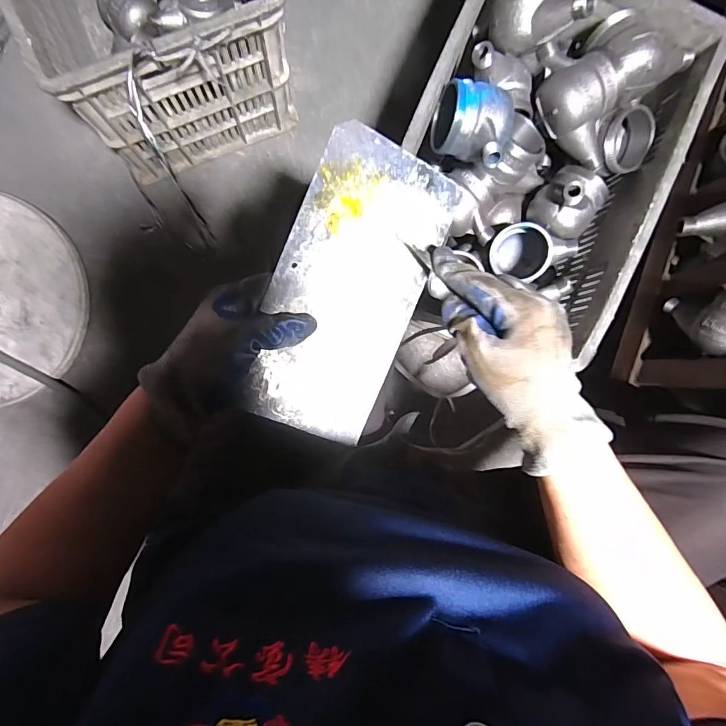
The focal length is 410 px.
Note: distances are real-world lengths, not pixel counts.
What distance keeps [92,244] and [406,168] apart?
649 mm

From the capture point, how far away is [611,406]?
71.0 centimetres

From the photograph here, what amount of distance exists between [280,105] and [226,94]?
0.104 meters

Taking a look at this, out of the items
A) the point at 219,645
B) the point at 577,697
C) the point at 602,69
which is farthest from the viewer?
the point at 602,69

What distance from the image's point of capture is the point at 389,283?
34.6cm

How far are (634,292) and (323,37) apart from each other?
71.6 centimetres

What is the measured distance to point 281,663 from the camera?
144 millimetres

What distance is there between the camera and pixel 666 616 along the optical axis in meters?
0.266

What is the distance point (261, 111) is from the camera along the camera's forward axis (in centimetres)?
68.9

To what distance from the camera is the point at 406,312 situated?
1.157ft

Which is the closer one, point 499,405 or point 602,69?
point 499,405

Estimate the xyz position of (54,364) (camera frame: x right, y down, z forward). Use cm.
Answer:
(-55.4, 0.4, 69.3)

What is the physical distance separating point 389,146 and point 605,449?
27.5 centimetres

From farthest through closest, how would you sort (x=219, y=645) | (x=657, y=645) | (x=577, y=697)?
(x=657, y=645)
(x=577, y=697)
(x=219, y=645)

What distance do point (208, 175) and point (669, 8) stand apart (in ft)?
2.277

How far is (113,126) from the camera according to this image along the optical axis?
57.0 cm

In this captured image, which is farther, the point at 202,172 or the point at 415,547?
the point at 202,172

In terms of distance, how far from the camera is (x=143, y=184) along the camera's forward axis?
0.718m

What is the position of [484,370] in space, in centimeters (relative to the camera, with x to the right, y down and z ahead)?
(8.3, 0.6, 28.7)

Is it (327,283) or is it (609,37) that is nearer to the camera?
(327,283)

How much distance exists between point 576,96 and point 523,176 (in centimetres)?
10.4

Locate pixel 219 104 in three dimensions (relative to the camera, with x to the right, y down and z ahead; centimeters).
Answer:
(-22.3, -39.5, 62.9)

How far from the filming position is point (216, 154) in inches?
28.92
